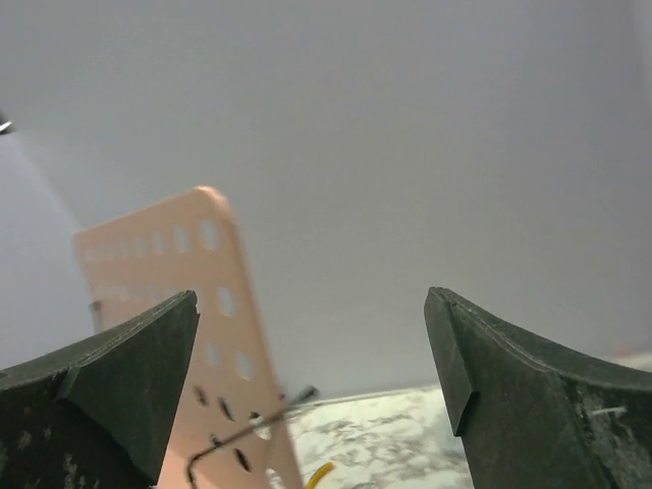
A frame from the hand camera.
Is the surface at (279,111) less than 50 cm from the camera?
Nope
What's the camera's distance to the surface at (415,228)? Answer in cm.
80.1 cm
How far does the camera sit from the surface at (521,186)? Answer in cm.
71.3 cm
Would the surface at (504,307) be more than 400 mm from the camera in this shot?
Yep
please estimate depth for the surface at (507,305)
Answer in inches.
32.3 in
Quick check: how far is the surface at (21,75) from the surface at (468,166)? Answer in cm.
99.0 cm
